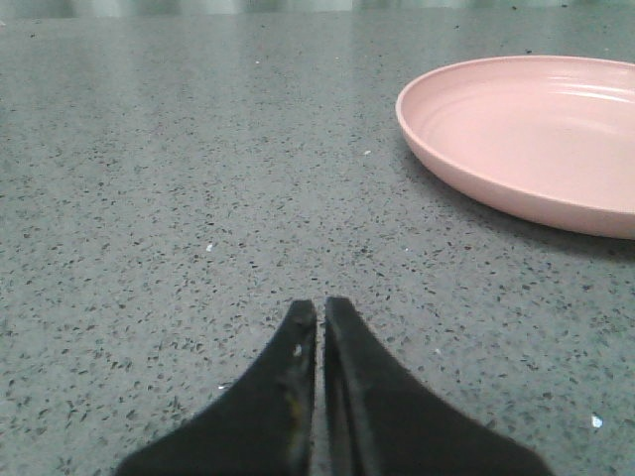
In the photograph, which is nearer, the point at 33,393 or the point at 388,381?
the point at 388,381

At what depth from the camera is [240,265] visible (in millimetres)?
209

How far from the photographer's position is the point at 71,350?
17.2 cm

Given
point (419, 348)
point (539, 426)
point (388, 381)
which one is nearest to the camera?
point (388, 381)

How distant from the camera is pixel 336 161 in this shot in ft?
0.936

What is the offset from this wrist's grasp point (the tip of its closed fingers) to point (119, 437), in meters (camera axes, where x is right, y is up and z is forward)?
(-0.058, -0.032, 0.029)

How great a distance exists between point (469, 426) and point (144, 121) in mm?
324

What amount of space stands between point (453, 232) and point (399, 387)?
16.1cm

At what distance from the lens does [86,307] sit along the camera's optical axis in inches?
7.45

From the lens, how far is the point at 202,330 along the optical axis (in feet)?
0.586

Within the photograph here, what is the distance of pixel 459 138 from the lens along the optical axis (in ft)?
0.978

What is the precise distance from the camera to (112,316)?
185mm

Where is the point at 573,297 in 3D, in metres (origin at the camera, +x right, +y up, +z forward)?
(0.098, -0.031, 0.189)

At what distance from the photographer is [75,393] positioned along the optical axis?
15.8 cm

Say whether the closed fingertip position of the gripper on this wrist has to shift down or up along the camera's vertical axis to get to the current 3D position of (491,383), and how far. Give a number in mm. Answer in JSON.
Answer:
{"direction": "down", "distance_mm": 20}

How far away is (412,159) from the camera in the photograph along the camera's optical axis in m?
0.286

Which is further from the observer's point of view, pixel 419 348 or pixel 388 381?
pixel 419 348

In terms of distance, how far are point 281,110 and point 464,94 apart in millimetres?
128

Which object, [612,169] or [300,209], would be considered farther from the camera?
[612,169]

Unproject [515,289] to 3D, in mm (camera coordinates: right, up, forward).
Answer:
(78, -28, 194)

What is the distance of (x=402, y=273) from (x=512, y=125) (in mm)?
165

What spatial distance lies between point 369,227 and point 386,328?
63mm

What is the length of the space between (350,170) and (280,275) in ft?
0.312

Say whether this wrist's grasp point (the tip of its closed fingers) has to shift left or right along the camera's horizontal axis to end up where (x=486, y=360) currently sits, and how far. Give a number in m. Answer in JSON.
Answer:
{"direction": "right", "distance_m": 0.057}

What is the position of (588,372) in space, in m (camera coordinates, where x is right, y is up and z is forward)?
(0.089, -0.050, 0.162)

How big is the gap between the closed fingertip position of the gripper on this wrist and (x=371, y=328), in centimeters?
6.6

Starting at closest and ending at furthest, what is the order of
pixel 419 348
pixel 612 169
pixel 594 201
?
pixel 419 348 < pixel 594 201 < pixel 612 169
